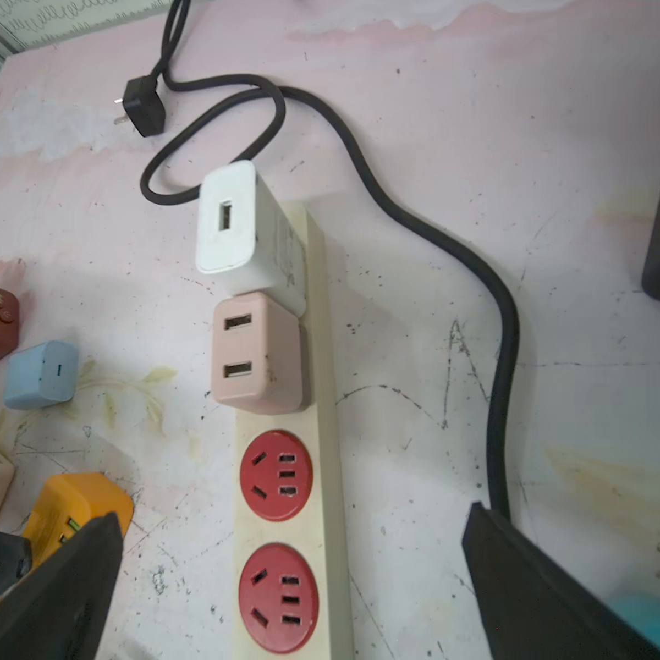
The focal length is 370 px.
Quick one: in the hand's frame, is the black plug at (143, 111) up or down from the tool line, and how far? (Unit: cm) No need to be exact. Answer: Up by 10 cm.
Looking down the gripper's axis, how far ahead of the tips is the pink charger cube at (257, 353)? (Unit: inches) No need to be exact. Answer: 2 in.
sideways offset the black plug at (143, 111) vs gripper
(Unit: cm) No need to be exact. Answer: Left by 12 cm.
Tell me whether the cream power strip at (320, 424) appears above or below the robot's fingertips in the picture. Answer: Above.
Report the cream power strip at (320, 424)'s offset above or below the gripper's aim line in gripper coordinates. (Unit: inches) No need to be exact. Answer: Down by 1 in.
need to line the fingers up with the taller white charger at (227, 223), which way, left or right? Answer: Left.
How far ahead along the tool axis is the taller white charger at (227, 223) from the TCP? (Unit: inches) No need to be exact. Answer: 3 in.
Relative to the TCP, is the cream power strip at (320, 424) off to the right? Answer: Yes.
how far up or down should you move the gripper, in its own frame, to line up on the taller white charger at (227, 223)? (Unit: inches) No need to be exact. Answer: Up by 2 in.
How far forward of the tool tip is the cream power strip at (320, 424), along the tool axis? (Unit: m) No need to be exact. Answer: 0.07 m.
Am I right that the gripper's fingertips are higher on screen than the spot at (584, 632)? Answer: Yes.
